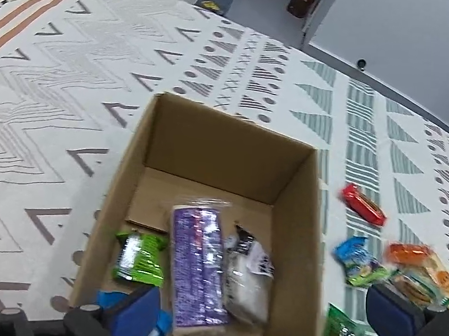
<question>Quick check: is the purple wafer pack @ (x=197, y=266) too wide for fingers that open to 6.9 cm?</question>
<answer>nope</answer>
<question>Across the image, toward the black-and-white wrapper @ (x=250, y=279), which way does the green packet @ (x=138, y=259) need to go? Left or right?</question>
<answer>right</answer>
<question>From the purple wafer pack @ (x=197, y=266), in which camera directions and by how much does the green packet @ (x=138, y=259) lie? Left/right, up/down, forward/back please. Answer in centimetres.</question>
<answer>left by 4.4 cm, up by 0.6 cm and back by 1.2 cm</answer>
